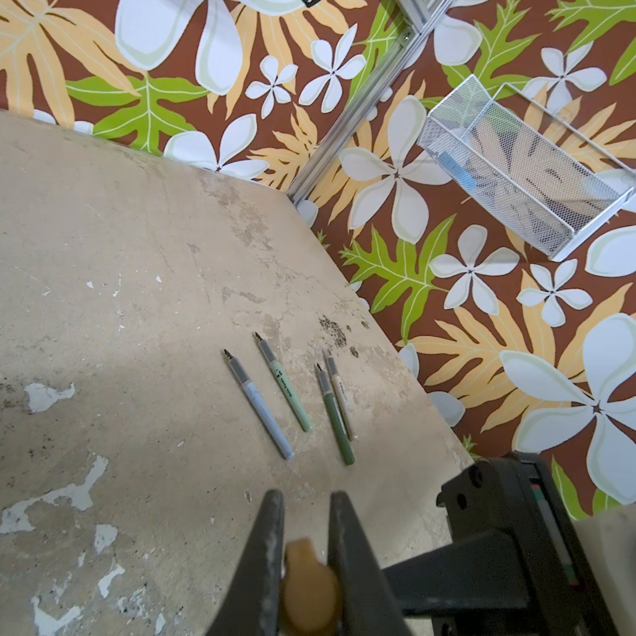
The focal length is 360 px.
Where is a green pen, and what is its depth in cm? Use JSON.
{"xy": [262, 342], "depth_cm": 42.7}
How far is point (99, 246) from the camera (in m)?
0.365
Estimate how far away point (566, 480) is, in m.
0.586
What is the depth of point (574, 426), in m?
0.575
